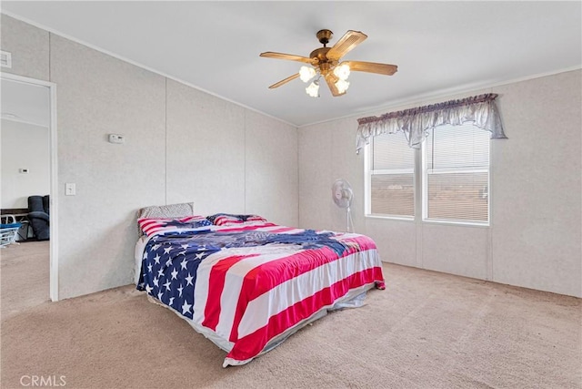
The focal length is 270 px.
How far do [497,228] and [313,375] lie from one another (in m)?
3.01

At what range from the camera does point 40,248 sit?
4934mm

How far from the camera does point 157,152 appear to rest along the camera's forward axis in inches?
137

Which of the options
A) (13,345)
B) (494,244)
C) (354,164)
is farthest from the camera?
(354,164)

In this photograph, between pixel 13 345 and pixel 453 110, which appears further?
pixel 453 110

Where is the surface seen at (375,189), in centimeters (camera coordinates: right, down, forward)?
(139, -8, 451)

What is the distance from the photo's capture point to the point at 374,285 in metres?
3.11

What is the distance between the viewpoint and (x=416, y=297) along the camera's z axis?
2861mm

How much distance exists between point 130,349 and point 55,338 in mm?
664

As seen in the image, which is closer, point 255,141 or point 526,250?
point 526,250

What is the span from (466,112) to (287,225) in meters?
3.39

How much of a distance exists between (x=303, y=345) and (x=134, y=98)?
326cm

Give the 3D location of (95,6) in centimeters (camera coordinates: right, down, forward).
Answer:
(-165, -159, 230)

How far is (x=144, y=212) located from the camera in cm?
328

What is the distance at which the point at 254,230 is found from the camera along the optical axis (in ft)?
10.9

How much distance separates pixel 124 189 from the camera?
10.6 feet

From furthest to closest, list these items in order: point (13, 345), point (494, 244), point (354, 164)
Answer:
1. point (354, 164)
2. point (494, 244)
3. point (13, 345)

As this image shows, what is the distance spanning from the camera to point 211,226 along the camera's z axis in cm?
346

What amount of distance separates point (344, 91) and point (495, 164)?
2.31 metres

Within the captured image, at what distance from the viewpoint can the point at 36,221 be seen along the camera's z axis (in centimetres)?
569

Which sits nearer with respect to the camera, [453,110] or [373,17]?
[373,17]

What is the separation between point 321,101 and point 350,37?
2282mm

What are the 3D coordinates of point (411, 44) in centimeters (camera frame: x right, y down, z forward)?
(114, -142, 257)
